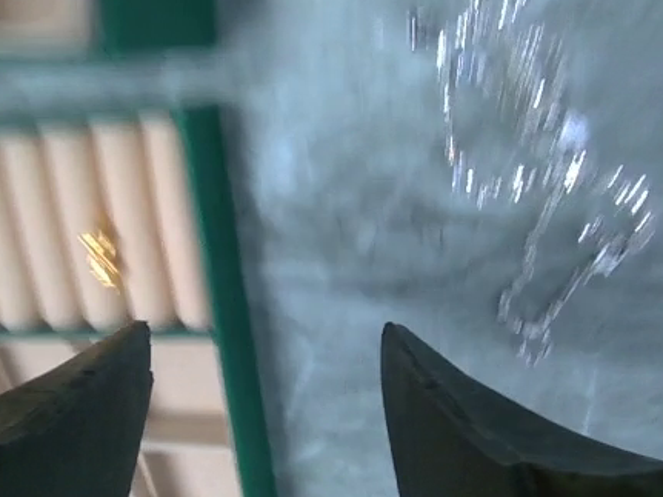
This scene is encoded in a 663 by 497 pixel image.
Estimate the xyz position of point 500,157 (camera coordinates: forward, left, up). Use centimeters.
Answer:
(16.8, -4.6, 2.5)

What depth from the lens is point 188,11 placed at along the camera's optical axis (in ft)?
0.50

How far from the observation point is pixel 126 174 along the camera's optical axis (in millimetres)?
169

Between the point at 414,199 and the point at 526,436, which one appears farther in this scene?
the point at 414,199

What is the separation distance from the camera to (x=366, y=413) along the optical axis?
201 millimetres

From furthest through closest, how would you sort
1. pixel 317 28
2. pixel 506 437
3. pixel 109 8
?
pixel 317 28 → pixel 109 8 → pixel 506 437

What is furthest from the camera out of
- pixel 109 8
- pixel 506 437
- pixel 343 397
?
pixel 343 397

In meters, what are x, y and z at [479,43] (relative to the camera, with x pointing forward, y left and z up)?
(0.160, -0.038, 0.053)

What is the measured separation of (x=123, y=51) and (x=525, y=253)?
0.12 meters

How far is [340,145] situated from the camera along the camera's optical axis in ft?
0.57

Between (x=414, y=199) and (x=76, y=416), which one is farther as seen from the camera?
(x=414, y=199)

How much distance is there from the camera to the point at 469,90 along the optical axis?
0.538 feet

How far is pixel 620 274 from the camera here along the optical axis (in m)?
0.17

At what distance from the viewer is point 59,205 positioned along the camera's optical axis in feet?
0.58

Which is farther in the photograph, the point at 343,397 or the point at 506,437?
the point at 343,397

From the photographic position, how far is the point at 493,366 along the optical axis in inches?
7.40

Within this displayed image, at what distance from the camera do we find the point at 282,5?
166 mm

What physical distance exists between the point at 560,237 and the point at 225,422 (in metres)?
0.12

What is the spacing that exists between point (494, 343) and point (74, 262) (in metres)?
0.13

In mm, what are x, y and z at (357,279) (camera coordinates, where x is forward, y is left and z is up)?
(187, -8, -9)

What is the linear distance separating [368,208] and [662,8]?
87mm

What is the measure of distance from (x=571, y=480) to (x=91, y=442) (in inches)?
3.16

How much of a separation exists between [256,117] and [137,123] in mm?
34
